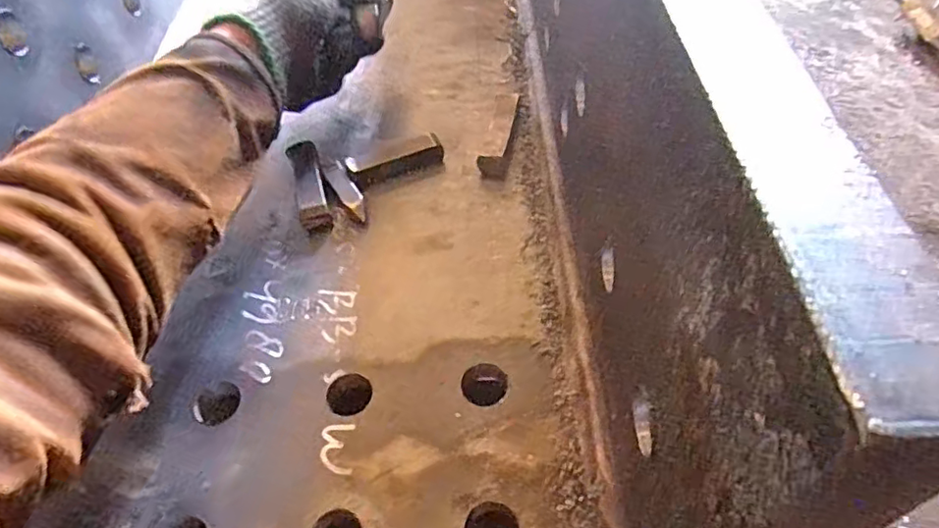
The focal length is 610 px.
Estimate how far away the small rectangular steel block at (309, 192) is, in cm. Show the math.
Edges: (301, 141), (319, 231)
Physical size ~ 6.7 cm
Size in pixels = sqrt((319 - 301)**2 + (231 - 141)**2) = 92 px
Depth = focal length * physical size / size in pixels = 610 * 6.7 / 92 = 44.4 cm
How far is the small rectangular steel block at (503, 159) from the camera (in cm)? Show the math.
Edges: (514, 93), (488, 179)
Physical size ~ 6.8 cm
Size in pixels = sqrt((514 - 488)**2 + (179 - 93)**2) = 90 px
Depth = focal length * physical size / size in pixels = 610 * 6.8 / 90 = 46.1 cm
